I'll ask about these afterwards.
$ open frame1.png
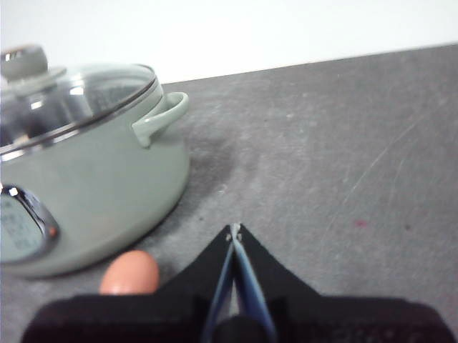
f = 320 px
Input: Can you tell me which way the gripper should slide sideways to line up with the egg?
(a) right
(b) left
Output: (b) left
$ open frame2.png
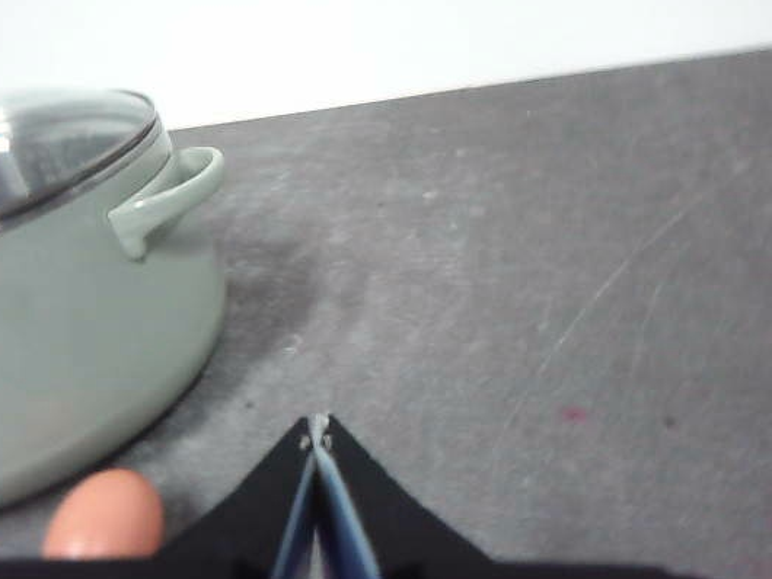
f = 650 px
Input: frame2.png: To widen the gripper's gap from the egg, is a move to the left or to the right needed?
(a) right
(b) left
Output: (a) right
